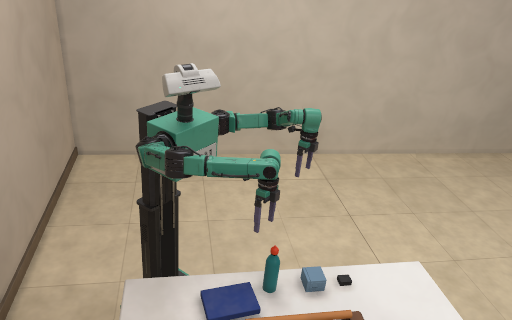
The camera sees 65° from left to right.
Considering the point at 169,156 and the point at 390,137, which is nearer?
the point at 169,156

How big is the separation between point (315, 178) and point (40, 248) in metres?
2.403

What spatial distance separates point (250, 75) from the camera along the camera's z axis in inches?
150.17

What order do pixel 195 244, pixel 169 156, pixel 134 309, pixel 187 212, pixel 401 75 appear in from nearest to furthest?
pixel 169 156 < pixel 134 309 < pixel 195 244 < pixel 187 212 < pixel 401 75

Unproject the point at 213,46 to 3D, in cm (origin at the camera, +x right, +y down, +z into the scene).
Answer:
(-38.6, -103.1, 362.2)

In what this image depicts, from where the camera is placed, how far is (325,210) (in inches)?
134.98

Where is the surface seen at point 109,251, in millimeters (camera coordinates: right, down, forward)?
(-1013, 632, 2756)

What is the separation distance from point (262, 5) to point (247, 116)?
7.046 feet

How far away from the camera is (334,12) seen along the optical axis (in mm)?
3667

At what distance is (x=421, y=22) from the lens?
3.861m

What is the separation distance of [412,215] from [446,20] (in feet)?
6.424

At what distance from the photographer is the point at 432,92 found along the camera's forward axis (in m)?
4.260

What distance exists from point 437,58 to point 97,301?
3779 millimetres

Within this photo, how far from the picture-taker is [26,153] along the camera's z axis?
102.15 inches

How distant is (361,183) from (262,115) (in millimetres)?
2412

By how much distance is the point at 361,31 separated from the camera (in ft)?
12.463

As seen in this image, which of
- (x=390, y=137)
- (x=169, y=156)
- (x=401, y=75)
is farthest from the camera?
(x=390, y=137)

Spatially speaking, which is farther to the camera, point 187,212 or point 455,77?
point 455,77

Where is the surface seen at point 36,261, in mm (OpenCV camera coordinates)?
(-1439, 665, 2614)

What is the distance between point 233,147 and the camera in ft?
13.634

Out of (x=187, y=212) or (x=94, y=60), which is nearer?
(x=187, y=212)

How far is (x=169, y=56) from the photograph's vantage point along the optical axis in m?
3.596

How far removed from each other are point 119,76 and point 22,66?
1.107 metres
